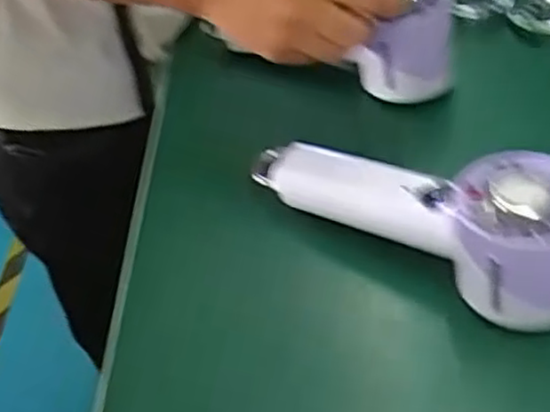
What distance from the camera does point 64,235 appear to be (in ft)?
2.090

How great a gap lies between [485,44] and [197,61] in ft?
0.727

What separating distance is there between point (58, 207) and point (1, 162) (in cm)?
6.2

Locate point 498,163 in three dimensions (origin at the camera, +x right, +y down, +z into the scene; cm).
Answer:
(11.3, -2.1, 35.8)

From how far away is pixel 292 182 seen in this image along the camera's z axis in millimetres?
414

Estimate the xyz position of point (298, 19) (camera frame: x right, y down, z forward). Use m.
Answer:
(0.013, -0.109, 0.411)

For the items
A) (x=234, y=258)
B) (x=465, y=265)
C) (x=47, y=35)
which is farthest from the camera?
(x=234, y=258)

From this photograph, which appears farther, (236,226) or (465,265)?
(236,226)

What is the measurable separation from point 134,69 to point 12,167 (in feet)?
0.448

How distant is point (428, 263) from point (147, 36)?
30.0cm

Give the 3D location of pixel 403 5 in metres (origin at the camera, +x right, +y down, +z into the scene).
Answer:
(0.080, -0.125, 0.439)

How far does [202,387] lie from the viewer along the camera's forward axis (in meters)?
0.608

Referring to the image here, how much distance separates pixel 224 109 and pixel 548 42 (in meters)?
0.244

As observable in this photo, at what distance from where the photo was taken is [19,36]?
50.1cm

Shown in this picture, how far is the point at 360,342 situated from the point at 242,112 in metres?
0.205

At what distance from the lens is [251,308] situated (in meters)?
0.570

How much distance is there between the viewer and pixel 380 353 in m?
0.562

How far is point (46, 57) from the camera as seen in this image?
0.510m

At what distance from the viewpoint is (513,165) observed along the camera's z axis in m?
0.353

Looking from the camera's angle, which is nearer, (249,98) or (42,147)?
(249,98)

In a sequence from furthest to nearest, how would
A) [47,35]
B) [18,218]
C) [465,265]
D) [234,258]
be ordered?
[18,218], [234,258], [47,35], [465,265]

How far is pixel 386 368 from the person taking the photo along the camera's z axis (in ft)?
1.862
